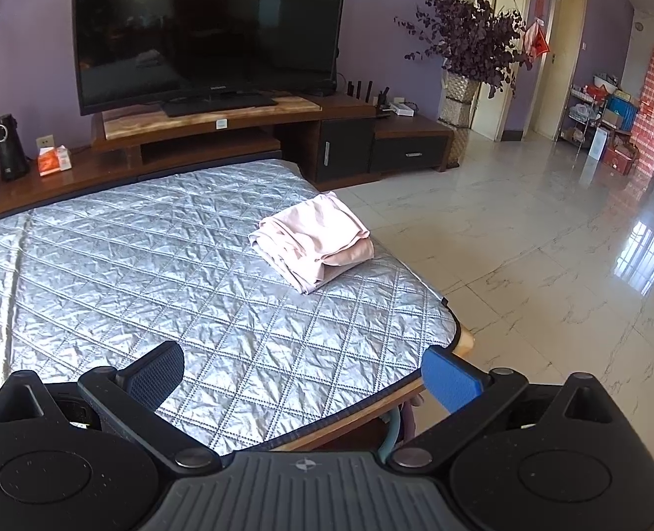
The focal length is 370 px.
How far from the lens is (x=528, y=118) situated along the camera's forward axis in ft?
10.27

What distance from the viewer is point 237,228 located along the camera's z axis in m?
0.68

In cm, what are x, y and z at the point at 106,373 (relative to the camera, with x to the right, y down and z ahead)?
(-6.1, 3.1, 8.8)

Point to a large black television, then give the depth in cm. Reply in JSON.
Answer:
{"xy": [210, 23], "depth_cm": 111.3}

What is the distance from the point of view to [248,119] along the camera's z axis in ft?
4.25

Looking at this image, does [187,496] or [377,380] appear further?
[377,380]

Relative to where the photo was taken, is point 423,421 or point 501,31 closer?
point 423,421

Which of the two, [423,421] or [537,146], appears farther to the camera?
[537,146]

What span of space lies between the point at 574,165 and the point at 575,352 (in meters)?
2.81

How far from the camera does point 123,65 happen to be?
1034 mm

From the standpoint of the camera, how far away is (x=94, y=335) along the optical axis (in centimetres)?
43.3

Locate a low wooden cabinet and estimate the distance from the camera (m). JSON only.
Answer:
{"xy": [217, 130], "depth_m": 1.262}

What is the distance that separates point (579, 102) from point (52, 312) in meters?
4.98

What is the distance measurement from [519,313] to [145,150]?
58.54 inches

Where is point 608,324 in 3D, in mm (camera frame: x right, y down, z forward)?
(1178, 247, 1200)

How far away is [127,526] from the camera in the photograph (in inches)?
1.43

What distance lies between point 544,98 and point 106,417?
4.51 metres

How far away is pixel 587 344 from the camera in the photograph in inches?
43.60

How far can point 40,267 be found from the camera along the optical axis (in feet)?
1.69
